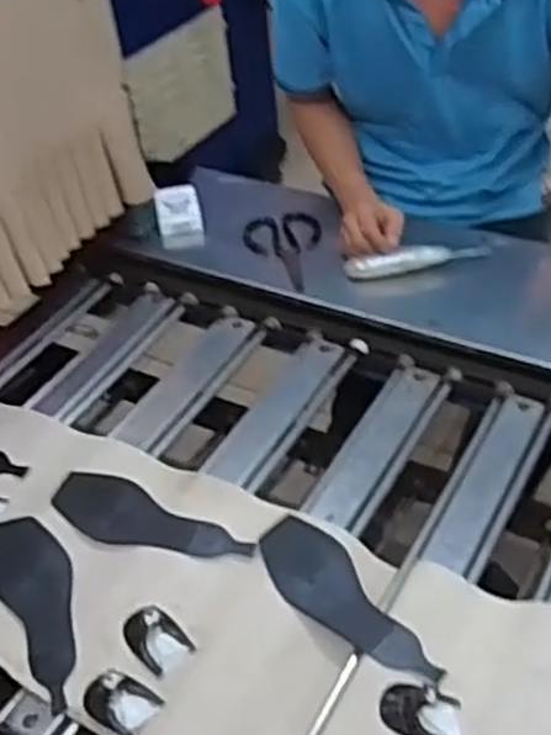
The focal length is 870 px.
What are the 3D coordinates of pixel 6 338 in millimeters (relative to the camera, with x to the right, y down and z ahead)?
(-370, -38, 1233)

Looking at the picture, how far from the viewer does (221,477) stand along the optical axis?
985mm

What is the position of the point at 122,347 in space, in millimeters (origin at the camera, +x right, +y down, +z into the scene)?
(-204, -26, 1190)

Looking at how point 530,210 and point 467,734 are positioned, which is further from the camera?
point 530,210

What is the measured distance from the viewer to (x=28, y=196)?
1.09m

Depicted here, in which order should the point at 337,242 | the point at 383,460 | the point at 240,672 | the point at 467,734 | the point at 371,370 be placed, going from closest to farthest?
the point at 467,734 < the point at 240,672 < the point at 383,460 < the point at 371,370 < the point at 337,242

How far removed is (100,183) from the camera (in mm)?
1194

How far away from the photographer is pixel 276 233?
4.232 ft

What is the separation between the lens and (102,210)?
1209 millimetres

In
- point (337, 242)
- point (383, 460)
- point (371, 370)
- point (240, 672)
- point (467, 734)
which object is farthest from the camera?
point (337, 242)

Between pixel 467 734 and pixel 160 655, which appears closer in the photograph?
pixel 467 734

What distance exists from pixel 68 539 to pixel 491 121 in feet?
2.69

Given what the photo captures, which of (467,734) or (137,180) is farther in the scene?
(137,180)

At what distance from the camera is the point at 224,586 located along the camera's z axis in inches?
34.15

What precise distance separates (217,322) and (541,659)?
2.092 ft

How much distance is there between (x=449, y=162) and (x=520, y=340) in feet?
1.02

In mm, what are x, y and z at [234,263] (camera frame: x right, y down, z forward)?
(-57, -149, 1282)

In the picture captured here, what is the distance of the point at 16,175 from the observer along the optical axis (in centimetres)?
106.1

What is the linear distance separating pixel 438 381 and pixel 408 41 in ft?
1.42

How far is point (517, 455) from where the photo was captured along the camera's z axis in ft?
3.11

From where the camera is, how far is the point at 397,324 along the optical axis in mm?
1147

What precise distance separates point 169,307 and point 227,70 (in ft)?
5.34

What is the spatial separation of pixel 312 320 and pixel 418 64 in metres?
0.36
